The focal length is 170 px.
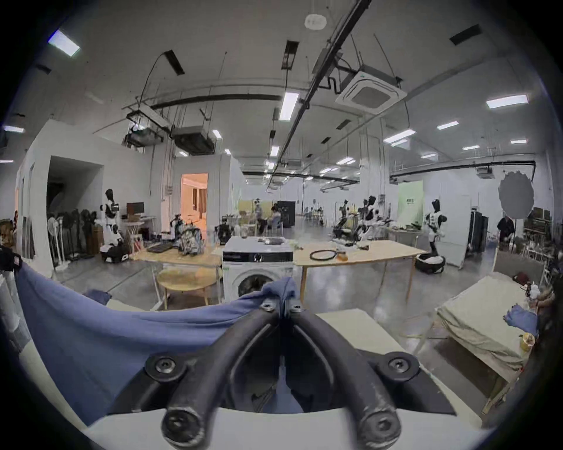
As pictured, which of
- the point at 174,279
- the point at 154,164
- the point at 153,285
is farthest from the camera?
the point at 154,164

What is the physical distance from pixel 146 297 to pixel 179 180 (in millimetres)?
5233

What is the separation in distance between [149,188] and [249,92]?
462.5cm

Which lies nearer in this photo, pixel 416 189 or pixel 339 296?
pixel 339 296

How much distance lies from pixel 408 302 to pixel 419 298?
0.846 ft

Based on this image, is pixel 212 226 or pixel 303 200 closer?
pixel 212 226

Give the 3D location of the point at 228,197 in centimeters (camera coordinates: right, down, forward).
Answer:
(-198.6, -104.6, 598.5)

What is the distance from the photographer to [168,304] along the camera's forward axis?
156.3 cm

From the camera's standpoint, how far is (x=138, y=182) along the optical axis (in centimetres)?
421.7

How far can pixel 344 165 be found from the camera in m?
7.71

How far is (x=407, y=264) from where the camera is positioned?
10.449 ft

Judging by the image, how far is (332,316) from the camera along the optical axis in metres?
0.90

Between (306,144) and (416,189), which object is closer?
(416,189)

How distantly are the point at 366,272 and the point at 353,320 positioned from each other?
2.59m

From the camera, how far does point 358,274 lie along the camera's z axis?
297.6 cm

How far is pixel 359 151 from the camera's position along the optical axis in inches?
258.91

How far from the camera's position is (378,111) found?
2.54 meters

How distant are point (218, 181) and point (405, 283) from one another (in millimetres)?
6372

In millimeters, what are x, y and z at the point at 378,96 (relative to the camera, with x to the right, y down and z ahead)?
(1729, -2282, 2031)

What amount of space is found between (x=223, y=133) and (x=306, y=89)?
5.79 m

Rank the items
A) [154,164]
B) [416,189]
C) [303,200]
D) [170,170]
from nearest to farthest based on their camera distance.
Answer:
[416,189] < [154,164] < [170,170] < [303,200]

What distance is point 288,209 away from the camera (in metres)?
7.74

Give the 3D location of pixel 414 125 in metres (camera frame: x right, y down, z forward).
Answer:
(4.879, -3.656, 4.098)
